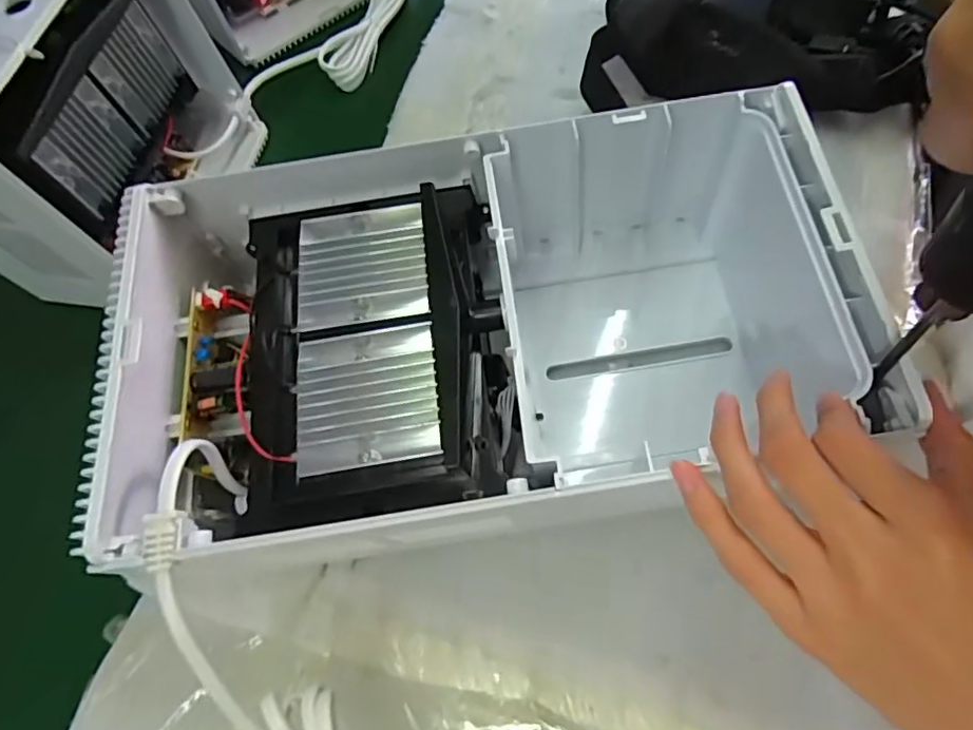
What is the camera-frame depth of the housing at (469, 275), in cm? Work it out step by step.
Edges: (84, 449), (893, 319)
True size parallel to the image plane ≈ 46.4 cm
Apparent size = √((893 − 84)² + (449 − 319)²) = 819 px
Focal length ≈ 610 px
Depth = focal length × true size / apparent size = 610 × 46.4 / 819 = 34.6 cm
